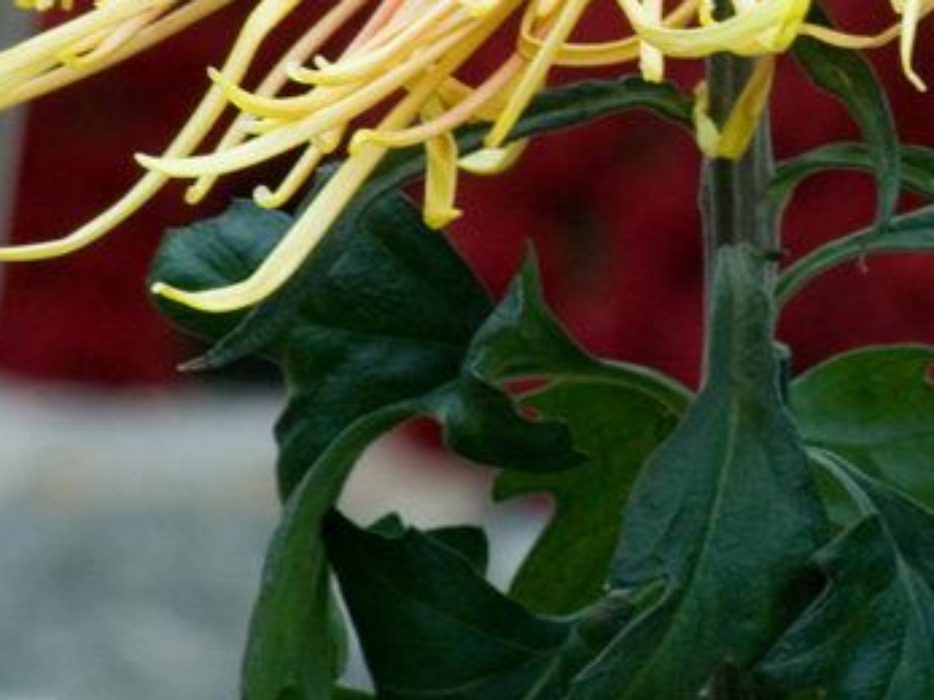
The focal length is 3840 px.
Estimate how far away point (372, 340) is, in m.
0.363
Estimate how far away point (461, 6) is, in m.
0.318
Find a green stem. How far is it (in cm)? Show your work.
Location: (736, 173)
Endpoints: (706, 302), (730, 55)
Size in the image = √((730 − 706)² + (302 − 55)²) = 248 px
Real size ≈ 2.3 cm
Distance = focal length × real size ÷ size in the image = 3840 × 2.3 ÷ 248 = 35.6 cm
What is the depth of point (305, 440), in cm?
35.9
